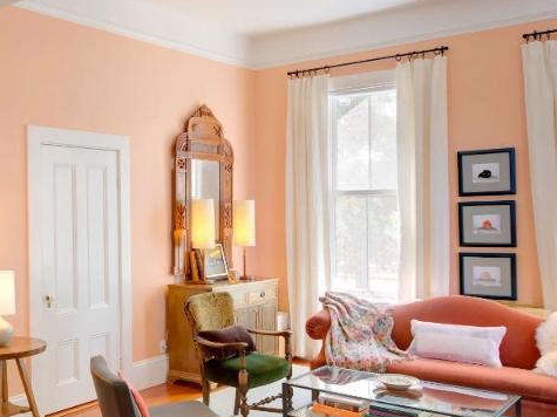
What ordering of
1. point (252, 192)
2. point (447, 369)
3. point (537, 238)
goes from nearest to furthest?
point (447, 369), point (537, 238), point (252, 192)

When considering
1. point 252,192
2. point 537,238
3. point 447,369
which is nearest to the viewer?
point 447,369

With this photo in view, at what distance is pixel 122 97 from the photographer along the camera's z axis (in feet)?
17.3

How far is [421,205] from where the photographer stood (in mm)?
6102

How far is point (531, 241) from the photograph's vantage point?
19.1 feet

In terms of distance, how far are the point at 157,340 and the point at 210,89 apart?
2520mm

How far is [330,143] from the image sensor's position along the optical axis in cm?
657

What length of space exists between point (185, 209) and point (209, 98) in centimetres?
118

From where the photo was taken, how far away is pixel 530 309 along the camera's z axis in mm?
5521

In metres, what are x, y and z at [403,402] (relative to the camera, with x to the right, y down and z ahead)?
(0.68, 1.13, 3.92)

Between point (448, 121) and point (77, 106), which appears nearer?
point (77, 106)

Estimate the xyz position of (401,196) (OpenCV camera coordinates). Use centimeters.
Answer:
(104, -10, 620)

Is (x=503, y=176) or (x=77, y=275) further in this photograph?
(x=503, y=176)

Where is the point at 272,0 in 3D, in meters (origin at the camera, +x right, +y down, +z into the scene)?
(-0.10, -1.79, 5.67)

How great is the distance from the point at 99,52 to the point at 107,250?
1.64 metres

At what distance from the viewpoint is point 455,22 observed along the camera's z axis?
6.09m

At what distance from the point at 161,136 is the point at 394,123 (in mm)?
2230

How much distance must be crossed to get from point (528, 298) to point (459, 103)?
1.74 m

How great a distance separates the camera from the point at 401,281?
6.17 metres

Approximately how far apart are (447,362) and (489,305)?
0.70m

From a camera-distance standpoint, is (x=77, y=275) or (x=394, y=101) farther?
(x=394, y=101)

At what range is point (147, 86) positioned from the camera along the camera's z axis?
5552 millimetres

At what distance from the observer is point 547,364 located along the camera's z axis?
478 centimetres
